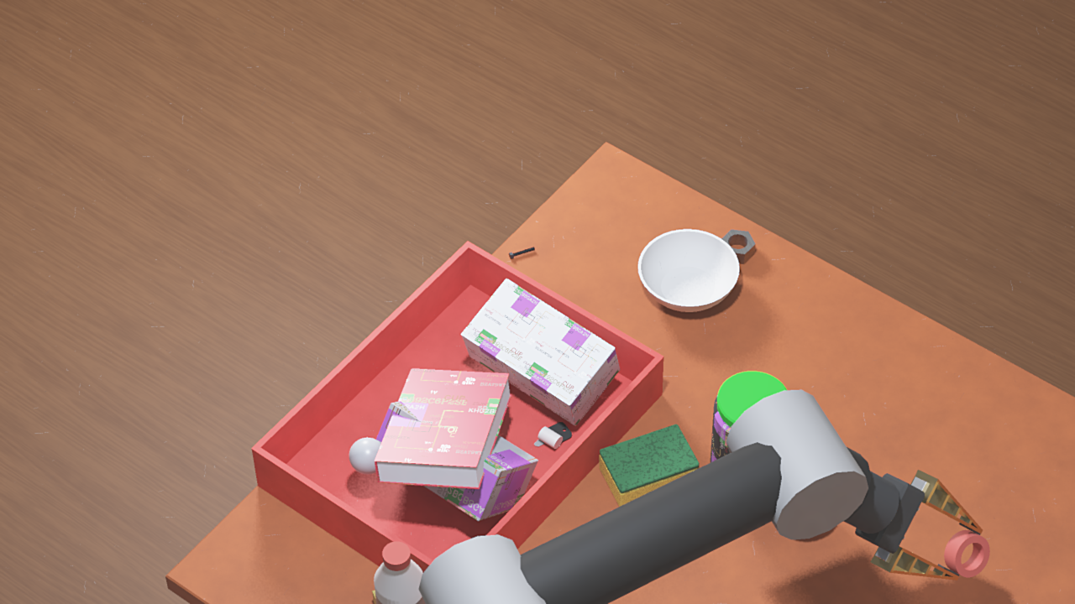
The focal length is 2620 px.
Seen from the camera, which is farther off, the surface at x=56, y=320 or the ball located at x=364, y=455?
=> The surface at x=56, y=320.
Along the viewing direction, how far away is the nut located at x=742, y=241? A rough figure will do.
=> 332 cm.
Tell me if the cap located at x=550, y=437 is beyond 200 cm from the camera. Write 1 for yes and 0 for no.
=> 1
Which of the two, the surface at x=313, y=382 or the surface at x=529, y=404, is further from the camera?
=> The surface at x=313, y=382.
